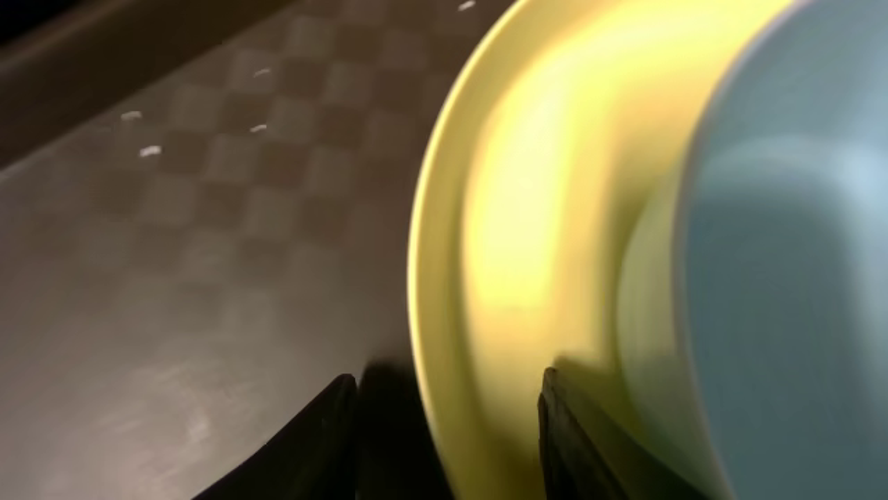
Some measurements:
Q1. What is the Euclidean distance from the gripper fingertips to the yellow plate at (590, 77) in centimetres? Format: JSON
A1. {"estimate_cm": 9}

